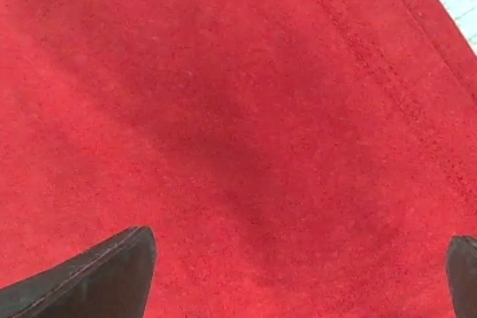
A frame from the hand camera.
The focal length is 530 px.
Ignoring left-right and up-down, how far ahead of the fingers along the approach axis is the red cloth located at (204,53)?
Around 8.7 centimeters to go.
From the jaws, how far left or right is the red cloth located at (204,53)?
3.7 centimeters to the left, more or less.
